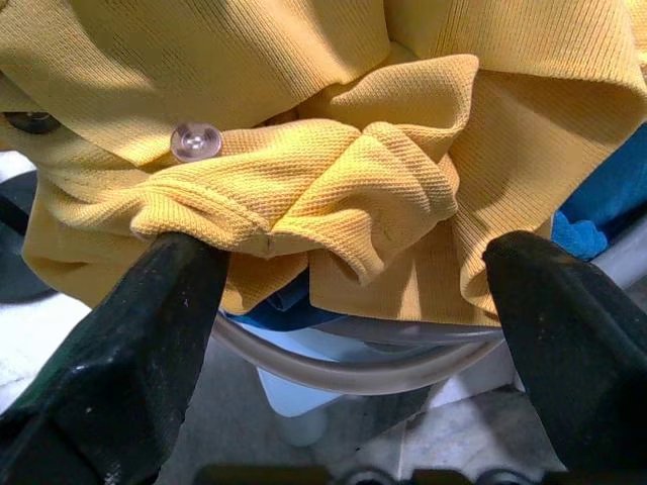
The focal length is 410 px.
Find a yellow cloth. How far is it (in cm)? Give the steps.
Position in the image: (506, 96)
Edges: (34, 162), (601, 162)
Span in the image = 601 - 34 = 567 px
True span ≈ 14.4 cm
Distance from the camera = focal length * true span / span in the image = 410 * 14.4 / 567 = 10.4 cm
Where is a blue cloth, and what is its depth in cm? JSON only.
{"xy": [593, 212], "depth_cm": 14.8}
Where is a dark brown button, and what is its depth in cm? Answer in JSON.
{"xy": [36, 123], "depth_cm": 10.9}
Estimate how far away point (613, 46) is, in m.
0.082
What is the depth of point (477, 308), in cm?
13.5
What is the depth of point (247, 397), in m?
0.703
